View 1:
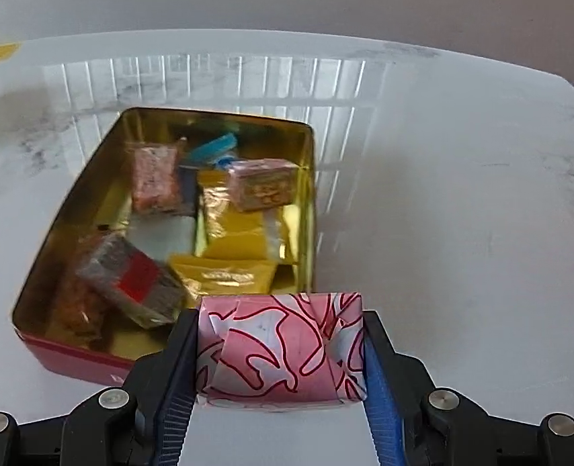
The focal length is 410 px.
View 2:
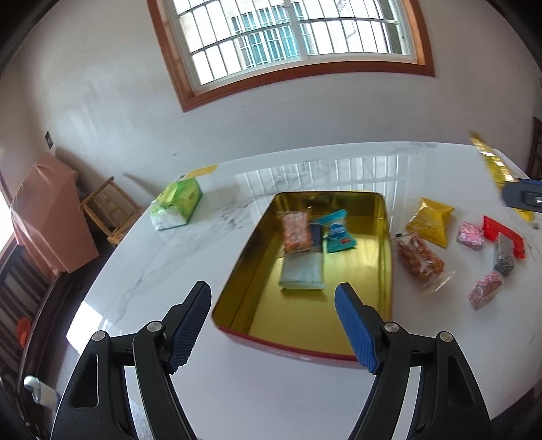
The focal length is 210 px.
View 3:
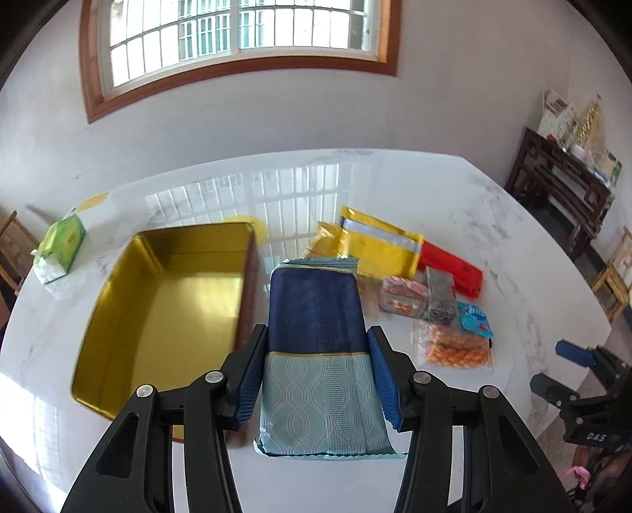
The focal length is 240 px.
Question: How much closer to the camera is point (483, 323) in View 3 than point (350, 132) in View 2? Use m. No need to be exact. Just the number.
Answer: 0.81

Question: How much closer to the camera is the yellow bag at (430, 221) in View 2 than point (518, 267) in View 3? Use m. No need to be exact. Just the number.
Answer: 0.05

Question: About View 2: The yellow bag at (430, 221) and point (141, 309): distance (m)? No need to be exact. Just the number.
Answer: 0.49

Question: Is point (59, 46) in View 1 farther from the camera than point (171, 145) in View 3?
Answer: no

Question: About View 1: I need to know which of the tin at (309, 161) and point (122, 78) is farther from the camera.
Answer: point (122, 78)

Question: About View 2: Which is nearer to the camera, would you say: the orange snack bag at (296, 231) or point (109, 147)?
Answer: orange snack bag at (296, 231)

